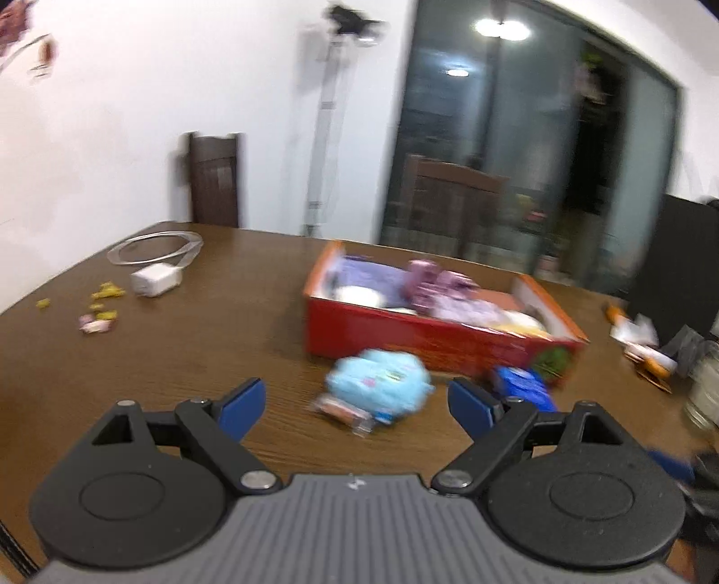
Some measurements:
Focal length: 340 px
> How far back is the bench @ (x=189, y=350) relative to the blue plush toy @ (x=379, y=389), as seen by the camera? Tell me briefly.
5.3 cm behind.
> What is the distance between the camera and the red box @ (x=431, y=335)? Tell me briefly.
33.6 cm.
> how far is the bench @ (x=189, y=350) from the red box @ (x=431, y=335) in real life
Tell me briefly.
About 26.1 cm apart.
